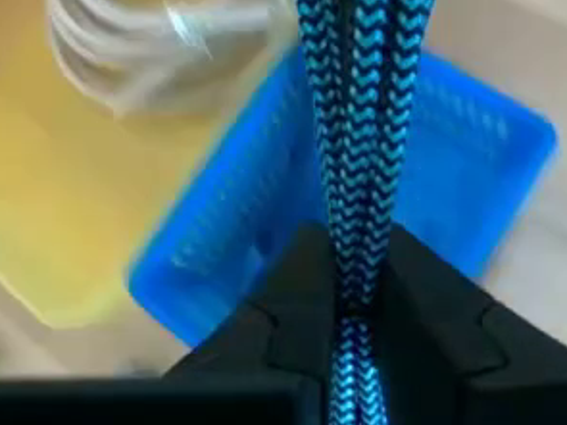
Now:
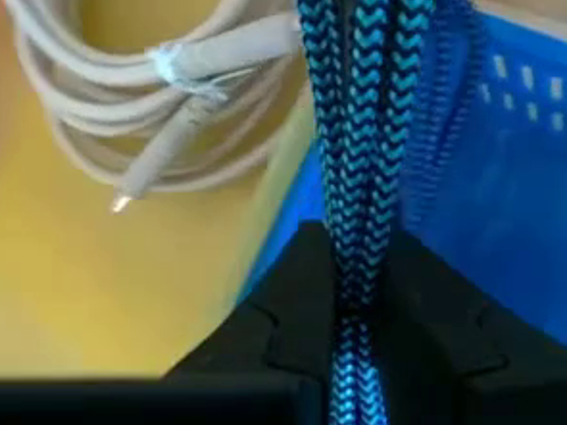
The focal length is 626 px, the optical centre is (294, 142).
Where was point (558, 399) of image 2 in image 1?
on the gripper
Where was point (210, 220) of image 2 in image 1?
[172, 136]
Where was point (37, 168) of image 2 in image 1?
[31, 84]
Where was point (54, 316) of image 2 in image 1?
[29, 194]
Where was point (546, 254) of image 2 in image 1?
hidden
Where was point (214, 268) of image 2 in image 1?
[169, 168]
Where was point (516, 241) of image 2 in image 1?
hidden
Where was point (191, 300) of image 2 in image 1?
[148, 189]
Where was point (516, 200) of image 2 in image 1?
hidden
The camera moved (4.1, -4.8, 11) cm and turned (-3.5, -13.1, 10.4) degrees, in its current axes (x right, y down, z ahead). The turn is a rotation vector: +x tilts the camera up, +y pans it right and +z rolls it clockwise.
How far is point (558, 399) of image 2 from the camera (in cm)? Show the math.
In image 1: it moves with the camera, so can't triangulate
Depth ≈ 4.5 cm
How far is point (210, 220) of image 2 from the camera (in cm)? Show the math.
In image 1: (172, 136)
Lens distortion: small
Corrected for the turn = (172, 136) rotated by (3.5, 13.1, -10.4) degrees = (313, 107)
Disparity in y = 107 - 220 = -113 px
Pixels from centre = 107 - 142 = -35 px
Depth = (focal length × move down - pixels from centre × move ahead) / disparity = (626 × (-4.8) - (-35) × 11) / (-113) = (-3004.8 - (-385)) / (-113) = -2619.8 / (-113) = 23.2 cm
